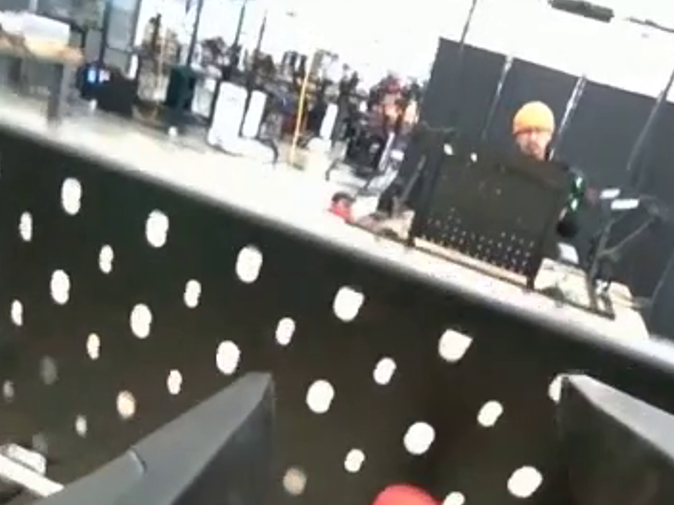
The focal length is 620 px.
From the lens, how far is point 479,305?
0.431 ft

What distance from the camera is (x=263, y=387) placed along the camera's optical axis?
0.316 ft

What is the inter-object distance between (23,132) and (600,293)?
2.397m

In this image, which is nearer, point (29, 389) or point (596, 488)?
point (596, 488)

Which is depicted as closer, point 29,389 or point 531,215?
point 29,389

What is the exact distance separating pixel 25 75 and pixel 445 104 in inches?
103.03

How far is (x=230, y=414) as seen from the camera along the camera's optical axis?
0.084 meters

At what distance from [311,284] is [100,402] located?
0.073 metres

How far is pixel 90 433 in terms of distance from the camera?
0.172m

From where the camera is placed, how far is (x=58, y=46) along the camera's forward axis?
3.276 metres

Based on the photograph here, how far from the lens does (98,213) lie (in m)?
0.158

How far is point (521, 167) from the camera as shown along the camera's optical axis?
2.003m

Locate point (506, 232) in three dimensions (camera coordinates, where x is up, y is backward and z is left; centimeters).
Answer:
(6.6, -207.1, -56.9)

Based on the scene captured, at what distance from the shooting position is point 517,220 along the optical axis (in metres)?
2.046

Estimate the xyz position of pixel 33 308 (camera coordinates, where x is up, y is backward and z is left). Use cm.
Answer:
(-1.6, -17.0, 8.3)

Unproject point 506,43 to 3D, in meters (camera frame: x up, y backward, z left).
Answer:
(1.184, -3.548, -0.962)

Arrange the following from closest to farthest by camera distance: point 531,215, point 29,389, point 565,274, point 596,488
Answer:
point 596,488
point 29,389
point 531,215
point 565,274

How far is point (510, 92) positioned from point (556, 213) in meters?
1.811

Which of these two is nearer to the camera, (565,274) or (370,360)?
(370,360)

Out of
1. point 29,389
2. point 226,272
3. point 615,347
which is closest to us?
point 615,347

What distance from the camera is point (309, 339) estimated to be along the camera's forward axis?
14.6 centimetres

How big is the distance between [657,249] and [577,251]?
100.1 centimetres
